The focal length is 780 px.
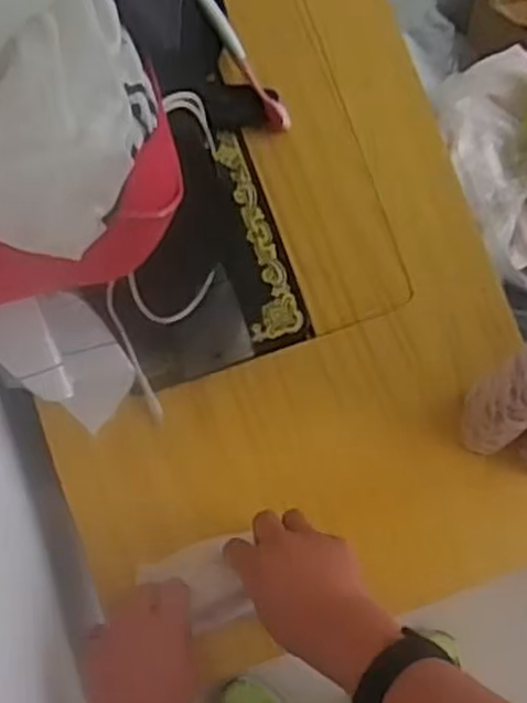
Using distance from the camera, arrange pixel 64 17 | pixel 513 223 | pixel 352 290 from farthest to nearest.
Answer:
1. pixel 513 223
2. pixel 352 290
3. pixel 64 17

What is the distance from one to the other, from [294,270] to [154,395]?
0.170m

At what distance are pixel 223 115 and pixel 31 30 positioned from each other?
1.189ft

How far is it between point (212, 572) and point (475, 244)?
0.380 metres

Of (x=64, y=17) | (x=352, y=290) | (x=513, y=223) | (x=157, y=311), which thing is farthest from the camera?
(x=513, y=223)

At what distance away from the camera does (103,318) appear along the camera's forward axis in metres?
0.669

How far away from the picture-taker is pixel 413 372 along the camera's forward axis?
709 mm

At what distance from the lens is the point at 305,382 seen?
2.329 ft

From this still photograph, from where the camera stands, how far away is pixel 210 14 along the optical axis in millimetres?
786

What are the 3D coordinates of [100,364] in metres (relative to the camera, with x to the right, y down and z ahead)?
(-0.139, 0.015, 0.684)

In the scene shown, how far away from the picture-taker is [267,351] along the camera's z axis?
71.8 centimetres

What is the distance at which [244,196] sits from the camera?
0.759 m

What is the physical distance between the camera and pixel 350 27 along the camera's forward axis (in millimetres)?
814

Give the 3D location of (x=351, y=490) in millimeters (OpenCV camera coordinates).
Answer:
(78, 125, 687)

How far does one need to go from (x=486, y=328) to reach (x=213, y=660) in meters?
0.818

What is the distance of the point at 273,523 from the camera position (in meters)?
0.577

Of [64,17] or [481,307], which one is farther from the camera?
[481,307]

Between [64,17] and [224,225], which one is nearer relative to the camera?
[64,17]

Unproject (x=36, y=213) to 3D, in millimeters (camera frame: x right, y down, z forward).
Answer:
(-124, -71, 457)

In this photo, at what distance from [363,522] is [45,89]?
1.394 ft

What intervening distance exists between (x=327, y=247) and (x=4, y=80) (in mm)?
373

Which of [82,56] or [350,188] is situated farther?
[350,188]

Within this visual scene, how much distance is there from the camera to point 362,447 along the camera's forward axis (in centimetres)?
69.2
